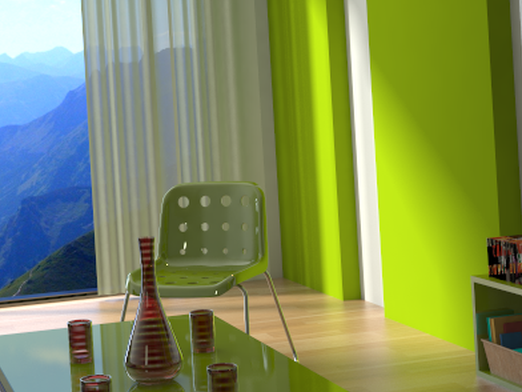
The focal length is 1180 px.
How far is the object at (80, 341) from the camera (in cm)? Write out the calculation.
Edges: (79, 319), (82, 364)
Real size ~ 13.7 cm
Size in the image = sqrt((82 - 79)**2 + (364 - 319)**2) = 45 px
Depth = focal length * real size / size in the image = 1180 * 13.7 / 45 = 359.2 cm
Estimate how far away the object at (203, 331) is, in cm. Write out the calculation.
Edges: (200, 309), (202, 353)
Real size ~ 13.6 cm
Size in the image = sqrt((202 - 200)**2 + (353 - 309)**2) = 44 px
Depth = focal length * real size / size in the image = 1180 * 13.6 / 44 = 364.7 cm
